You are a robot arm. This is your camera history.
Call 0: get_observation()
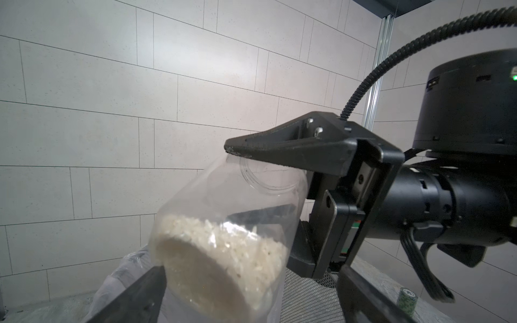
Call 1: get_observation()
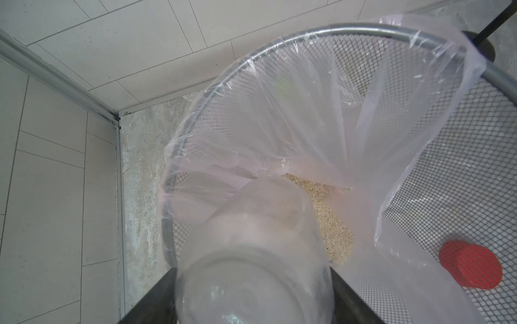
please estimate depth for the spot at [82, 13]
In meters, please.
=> ~0.347 meters
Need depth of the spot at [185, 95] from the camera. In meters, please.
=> ~0.503 meters
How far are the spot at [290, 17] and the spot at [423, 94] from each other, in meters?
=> ~0.401 meters
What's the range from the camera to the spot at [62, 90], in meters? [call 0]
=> ~0.437 meters
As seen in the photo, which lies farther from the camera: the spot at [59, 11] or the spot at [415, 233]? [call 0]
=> the spot at [59, 11]
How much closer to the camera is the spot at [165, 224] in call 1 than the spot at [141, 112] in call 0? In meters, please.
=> 0.366 meters
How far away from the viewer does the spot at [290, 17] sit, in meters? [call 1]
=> ~0.430 meters
